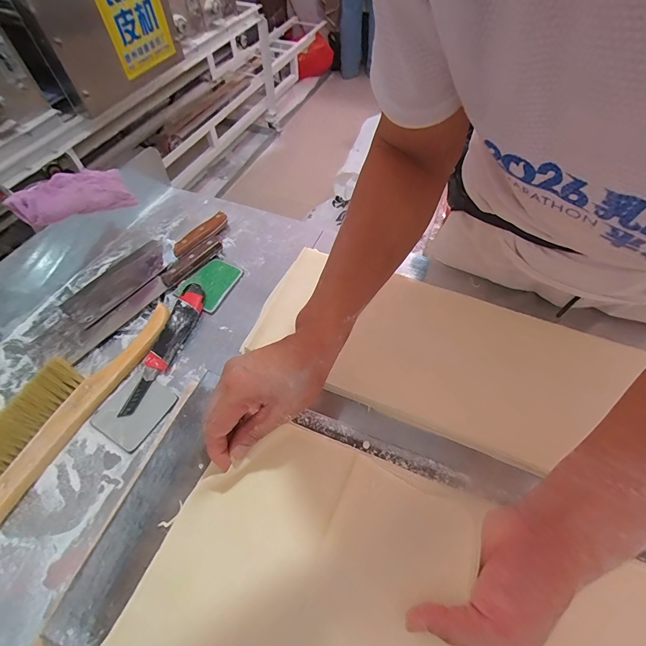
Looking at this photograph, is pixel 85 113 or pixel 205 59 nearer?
pixel 85 113

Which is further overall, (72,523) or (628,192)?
(72,523)

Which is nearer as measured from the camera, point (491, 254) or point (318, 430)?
point (318, 430)

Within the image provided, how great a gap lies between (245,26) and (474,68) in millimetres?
2476

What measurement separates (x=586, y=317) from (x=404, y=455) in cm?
41.0

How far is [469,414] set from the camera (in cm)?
43.9

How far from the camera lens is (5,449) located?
398 millimetres

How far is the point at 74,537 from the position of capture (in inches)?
14.34

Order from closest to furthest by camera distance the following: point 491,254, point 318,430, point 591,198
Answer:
point 591,198
point 318,430
point 491,254

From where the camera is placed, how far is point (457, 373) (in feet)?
1.520

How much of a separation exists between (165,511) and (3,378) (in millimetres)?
332

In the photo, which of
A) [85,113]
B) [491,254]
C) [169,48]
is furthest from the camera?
[169,48]

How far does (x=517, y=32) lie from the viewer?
7.76 inches

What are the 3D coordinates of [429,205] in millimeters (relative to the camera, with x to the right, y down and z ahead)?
(119, -131, 375)

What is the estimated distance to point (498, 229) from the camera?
46.3 cm

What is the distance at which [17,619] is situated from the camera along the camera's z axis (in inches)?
12.90

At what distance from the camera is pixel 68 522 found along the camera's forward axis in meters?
0.372

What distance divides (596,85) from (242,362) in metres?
0.309

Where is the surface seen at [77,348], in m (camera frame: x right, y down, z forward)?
(-0.355, 0.037, 0.486)

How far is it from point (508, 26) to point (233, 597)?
462mm

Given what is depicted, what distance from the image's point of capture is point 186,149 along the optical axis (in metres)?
1.961

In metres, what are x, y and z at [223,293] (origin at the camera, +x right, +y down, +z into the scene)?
(-0.163, -0.048, 0.551)

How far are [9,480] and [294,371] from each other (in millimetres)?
355
